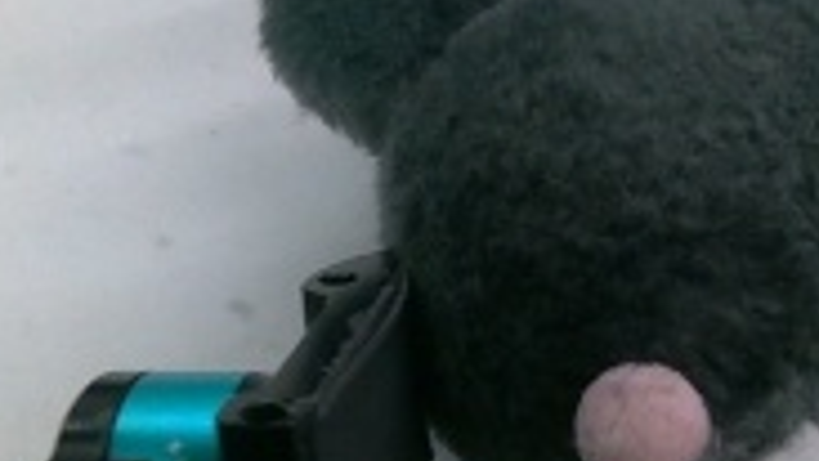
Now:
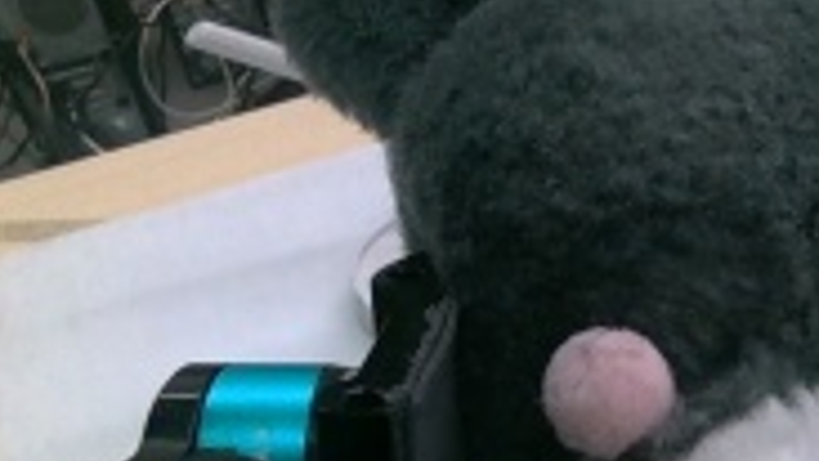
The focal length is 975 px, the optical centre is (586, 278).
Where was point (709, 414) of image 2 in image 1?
moved
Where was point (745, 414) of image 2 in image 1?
moved
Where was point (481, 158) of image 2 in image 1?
on the gripper
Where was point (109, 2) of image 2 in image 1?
out of view
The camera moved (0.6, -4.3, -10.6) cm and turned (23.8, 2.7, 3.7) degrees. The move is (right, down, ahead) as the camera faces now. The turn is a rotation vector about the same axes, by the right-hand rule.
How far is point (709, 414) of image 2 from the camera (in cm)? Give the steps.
Match in image 1: it moved, so can't triangulate
Depth ≈ 7.7 cm
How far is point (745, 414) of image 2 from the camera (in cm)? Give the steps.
Match in image 1: it moved, so can't triangulate
Depth ≈ 7.8 cm
